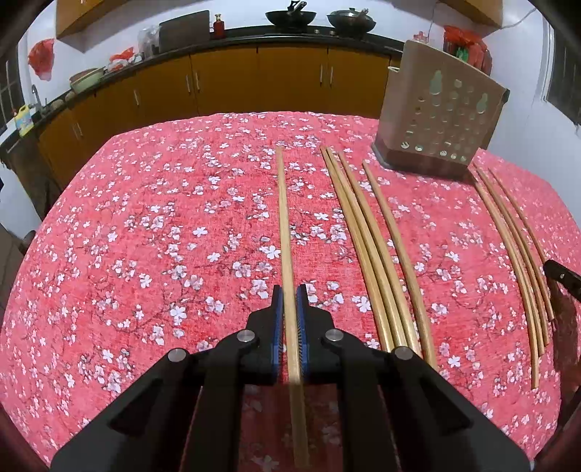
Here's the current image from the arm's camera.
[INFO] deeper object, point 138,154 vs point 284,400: Point 138,154.
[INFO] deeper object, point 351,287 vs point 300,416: Point 351,287.
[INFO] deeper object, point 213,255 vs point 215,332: Point 213,255.
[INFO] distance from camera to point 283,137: 10 inches.
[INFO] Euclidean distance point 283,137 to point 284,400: 10 inches.
